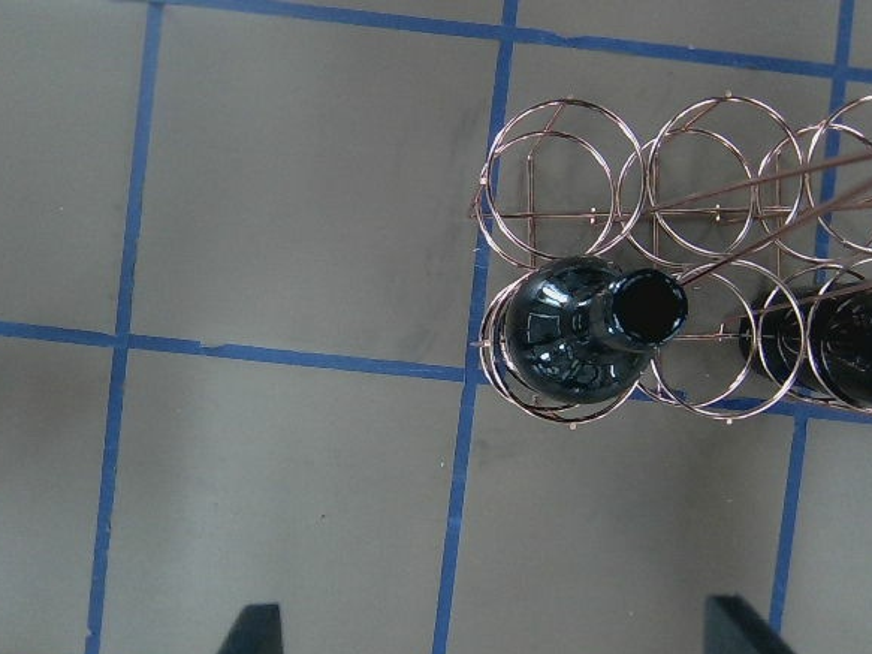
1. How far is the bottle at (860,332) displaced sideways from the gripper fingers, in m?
Right: 0.198 meters.
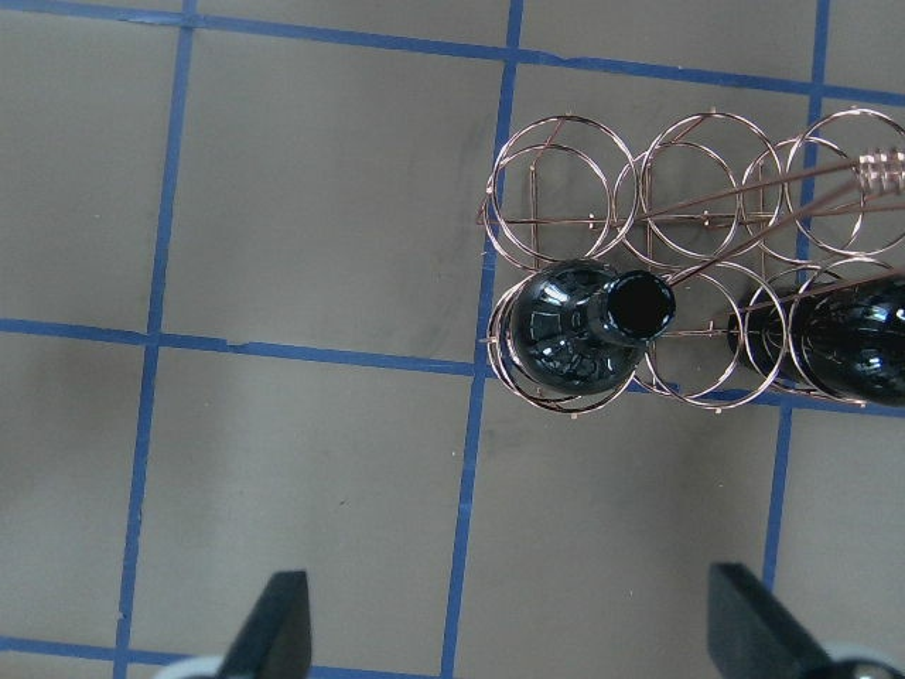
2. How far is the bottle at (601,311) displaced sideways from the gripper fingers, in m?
Right: 0.042 meters.
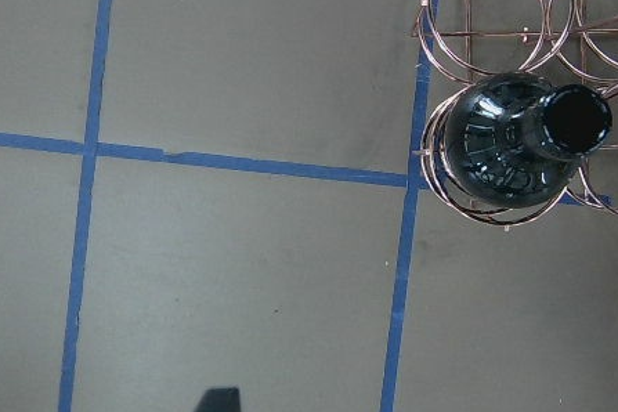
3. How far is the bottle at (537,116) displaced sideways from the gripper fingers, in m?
Right: 0.044 meters.
